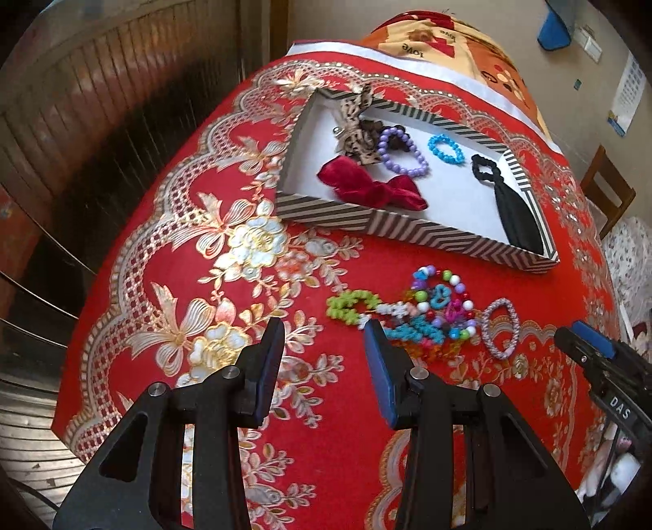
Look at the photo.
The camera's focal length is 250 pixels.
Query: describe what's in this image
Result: Black gripper jaws reach over a table with a red floral cloth, where beaded bracelets lie beside a striped-edge tray holding bows and more hair or wrist accessories.
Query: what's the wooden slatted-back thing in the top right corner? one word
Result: Chair
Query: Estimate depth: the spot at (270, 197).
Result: The distance between the camera and the spot at (270, 197) comes out to 9.2 in.
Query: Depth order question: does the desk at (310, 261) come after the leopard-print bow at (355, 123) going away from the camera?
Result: Nope.
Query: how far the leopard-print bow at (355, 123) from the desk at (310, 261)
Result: A straight line from the leopard-print bow at (355, 123) to the desk at (310, 261) would be 7.5 in long.
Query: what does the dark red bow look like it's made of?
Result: Velvet-like fabric
